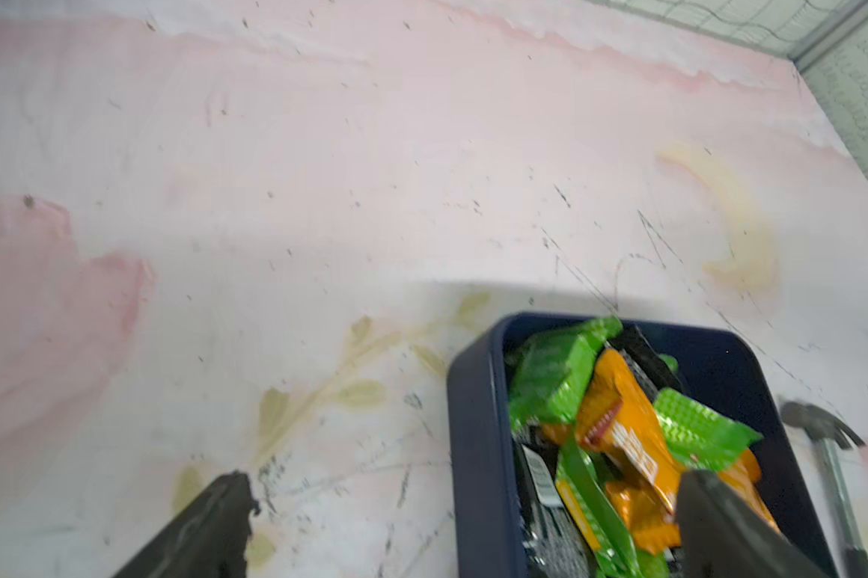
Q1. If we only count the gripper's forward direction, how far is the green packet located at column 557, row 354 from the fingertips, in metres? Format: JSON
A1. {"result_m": 0.138}

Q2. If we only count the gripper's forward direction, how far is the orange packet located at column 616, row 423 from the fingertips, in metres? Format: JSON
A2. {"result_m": 0.108}

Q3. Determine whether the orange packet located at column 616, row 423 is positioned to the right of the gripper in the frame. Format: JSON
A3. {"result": true}

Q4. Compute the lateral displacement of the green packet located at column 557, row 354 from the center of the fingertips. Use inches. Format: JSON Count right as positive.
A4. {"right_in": 1.9}

